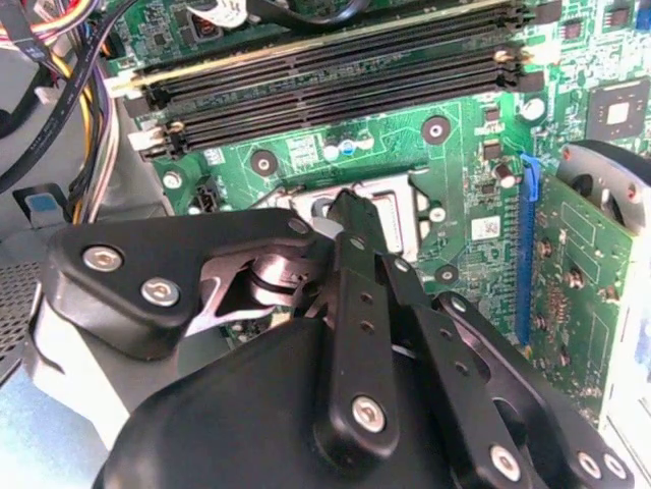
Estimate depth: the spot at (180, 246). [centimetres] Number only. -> 8.5
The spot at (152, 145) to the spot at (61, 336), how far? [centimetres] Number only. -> 10.9
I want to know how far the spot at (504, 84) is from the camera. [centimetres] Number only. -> 15.2
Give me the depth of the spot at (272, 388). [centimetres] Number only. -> 6.8
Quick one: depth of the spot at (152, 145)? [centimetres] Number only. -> 16.2
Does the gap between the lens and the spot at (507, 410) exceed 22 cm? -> No
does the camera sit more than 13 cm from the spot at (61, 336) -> No
